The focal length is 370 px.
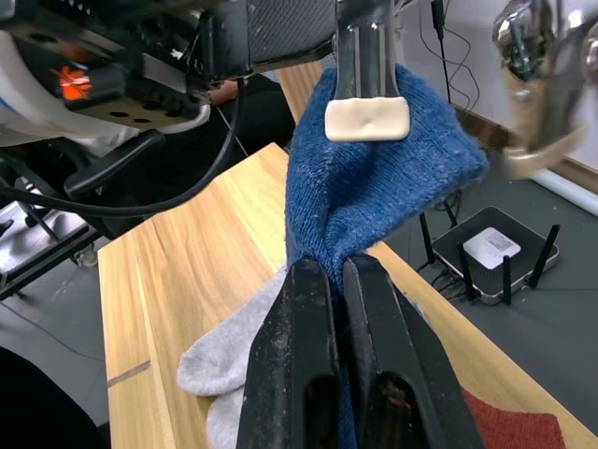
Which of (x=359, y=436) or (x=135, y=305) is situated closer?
(x=359, y=436)

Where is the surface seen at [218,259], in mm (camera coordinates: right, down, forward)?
(-92, 43, 415)

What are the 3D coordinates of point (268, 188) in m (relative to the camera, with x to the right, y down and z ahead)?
(-0.040, -0.043, 0.475)

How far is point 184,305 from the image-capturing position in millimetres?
382

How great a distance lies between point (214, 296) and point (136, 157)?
0.605 m

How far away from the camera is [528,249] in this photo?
0.972 m

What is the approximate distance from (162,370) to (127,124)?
0.258 m

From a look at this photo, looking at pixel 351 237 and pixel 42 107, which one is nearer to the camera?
pixel 351 237

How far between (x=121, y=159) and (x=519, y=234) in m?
1.063

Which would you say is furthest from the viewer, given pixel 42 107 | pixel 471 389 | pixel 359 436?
pixel 471 389

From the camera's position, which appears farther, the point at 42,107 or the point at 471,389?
the point at 471,389

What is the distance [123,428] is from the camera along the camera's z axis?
302 millimetres

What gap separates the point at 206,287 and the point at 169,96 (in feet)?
0.917

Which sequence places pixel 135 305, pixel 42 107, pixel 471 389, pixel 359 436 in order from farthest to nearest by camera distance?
pixel 135 305
pixel 471 389
pixel 42 107
pixel 359 436

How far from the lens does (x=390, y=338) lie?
0.064 metres

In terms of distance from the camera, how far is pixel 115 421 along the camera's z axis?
0.310 metres

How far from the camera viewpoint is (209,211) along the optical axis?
0.484 meters

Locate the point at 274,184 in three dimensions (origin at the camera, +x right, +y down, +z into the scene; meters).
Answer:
(-0.033, -0.048, 0.478)

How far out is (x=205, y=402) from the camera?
29.6cm

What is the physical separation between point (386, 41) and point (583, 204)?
1.296 metres

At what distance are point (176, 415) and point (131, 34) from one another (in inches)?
11.26

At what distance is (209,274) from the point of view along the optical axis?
0.402m

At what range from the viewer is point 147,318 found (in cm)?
38.6
